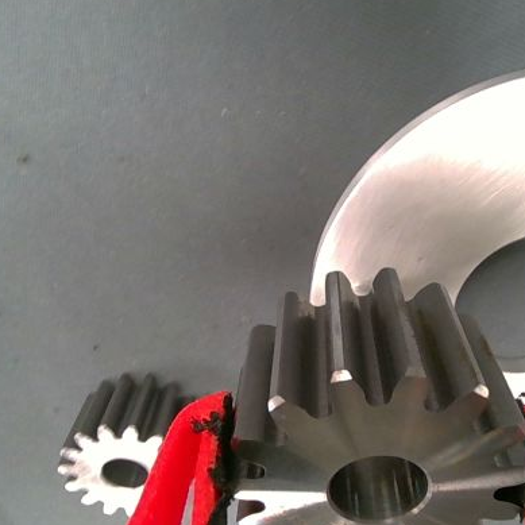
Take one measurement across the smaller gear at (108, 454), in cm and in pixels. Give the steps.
Physical size ≈ 4.7 cm
Endpoints: (86, 503), (146, 376)
Size in the image = √((146 - 86)² + (503 - 376)²) = 140 px
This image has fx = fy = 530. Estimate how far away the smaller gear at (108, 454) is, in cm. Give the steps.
Distance from the camera = focal length · physical size / size in the image = 530 · 4.7 / 140 = 17.8 cm
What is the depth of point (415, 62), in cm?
13.6
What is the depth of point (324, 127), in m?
0.143
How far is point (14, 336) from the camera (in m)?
0.174
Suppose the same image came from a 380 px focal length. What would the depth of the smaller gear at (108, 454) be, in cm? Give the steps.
Distance from the camera = focal length · physical size / size in the image = 380 · 4.7 / 140 = 12.8 cm
